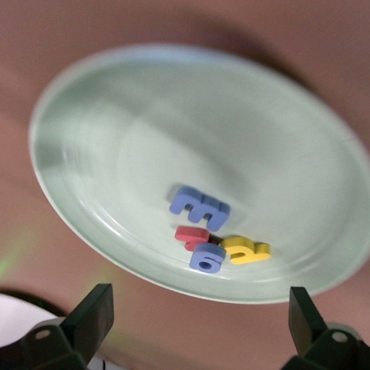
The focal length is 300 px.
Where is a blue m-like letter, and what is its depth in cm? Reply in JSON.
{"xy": [198, 208], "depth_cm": 19.1}
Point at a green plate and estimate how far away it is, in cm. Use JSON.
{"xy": [203, 123], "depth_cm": 15.2}
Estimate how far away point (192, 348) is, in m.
0.436
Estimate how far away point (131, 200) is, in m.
0.207
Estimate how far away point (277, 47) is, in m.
0.122
